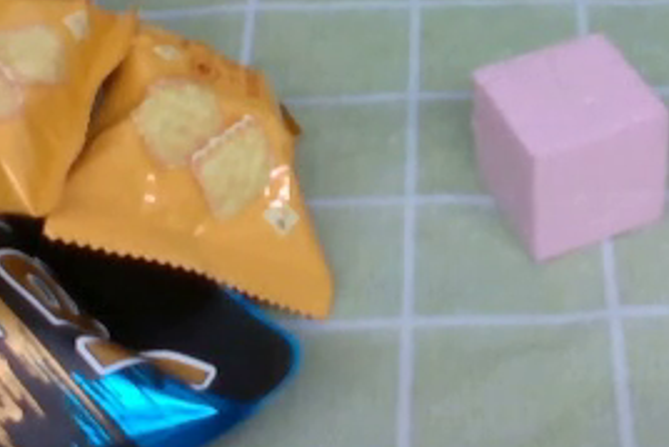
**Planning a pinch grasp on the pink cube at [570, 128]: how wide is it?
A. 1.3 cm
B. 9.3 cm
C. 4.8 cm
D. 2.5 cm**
C

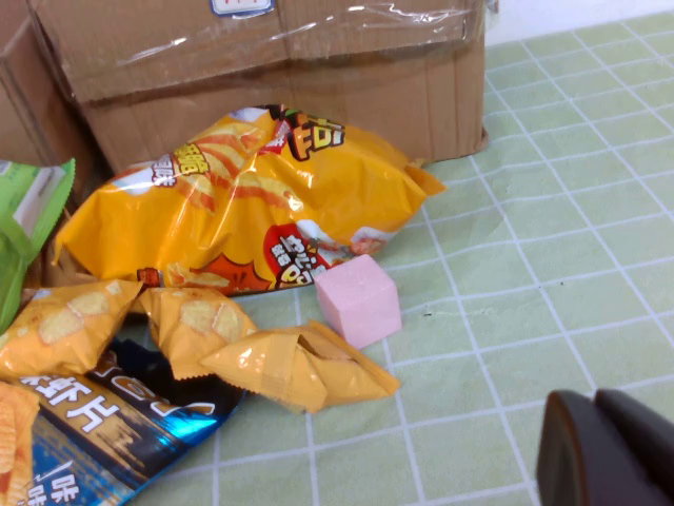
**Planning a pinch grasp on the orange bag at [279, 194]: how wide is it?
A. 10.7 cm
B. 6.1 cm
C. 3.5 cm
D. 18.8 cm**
A

